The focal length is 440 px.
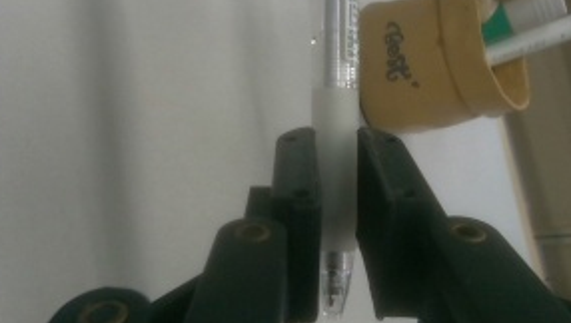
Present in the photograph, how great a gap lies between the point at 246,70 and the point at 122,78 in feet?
0.195

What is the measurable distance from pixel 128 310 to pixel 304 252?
2.9cm

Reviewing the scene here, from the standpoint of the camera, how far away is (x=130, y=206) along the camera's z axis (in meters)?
0.144

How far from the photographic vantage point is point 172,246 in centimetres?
15.2

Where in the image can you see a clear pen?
(338, 24)

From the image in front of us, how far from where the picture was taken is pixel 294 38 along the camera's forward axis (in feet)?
0.727

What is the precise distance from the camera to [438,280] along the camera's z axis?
0.065 meters

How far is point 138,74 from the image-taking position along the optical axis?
0.154 m

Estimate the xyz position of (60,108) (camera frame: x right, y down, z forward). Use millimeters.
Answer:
(-68, -16, 133)

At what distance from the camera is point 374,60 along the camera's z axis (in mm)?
237

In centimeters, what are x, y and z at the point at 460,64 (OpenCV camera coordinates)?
(8.5, -4.7, 20.7)

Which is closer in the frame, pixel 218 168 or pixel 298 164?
pixel 298 164

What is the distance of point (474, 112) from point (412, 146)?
0.227 ft

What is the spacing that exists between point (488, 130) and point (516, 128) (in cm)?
140.0

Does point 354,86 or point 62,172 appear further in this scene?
point 62,172

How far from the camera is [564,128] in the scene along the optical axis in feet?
4.951

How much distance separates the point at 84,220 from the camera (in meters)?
0.132

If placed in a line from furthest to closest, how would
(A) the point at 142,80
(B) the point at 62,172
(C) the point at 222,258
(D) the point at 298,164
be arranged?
1. (A) the point at 142,80
2. (B) the point at 62,172
3. (D) the point at 298,164
4. (C) the point at 222,258
